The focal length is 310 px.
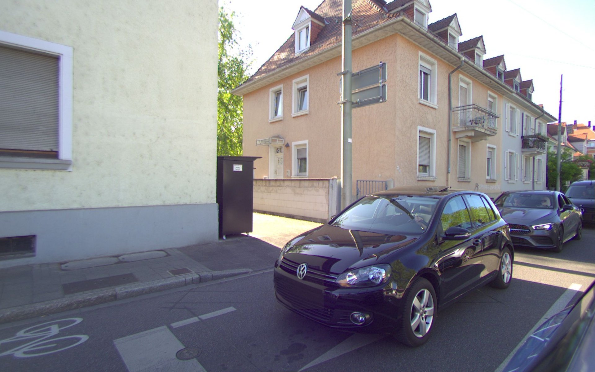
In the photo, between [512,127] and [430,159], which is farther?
[512,127]

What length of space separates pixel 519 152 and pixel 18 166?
27.2m

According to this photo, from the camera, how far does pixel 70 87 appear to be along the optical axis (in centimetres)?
541

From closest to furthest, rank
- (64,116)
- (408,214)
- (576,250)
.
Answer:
(408,214) < (64,116) < (576,250)

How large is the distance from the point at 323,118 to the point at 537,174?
2172 cm

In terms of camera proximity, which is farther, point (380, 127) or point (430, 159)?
point (430, 159)

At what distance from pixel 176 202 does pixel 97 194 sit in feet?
4.83

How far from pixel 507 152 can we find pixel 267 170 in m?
16.3

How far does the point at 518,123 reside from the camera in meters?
22.3

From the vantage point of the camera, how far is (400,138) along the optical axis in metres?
12.2

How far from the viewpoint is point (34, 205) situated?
16.8 ft

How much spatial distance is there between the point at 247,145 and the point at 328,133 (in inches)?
293

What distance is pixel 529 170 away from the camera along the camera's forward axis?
24.9 metres

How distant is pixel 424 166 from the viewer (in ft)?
46.8

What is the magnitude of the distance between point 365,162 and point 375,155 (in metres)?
0.57

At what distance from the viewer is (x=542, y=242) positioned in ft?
22.9

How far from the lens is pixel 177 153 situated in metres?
6.66

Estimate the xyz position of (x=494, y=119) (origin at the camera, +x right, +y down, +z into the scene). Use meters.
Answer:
(10.60, -3.21, 16.27)

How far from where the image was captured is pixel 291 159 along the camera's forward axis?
1705 centimetres

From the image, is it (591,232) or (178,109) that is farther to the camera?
(591,232)

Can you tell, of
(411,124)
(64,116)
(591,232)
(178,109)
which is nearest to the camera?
(64,116)

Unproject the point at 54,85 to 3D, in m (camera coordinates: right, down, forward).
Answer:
(-4.20, -1.64, 5.39)

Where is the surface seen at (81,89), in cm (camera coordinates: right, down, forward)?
(-380, -162, 553)
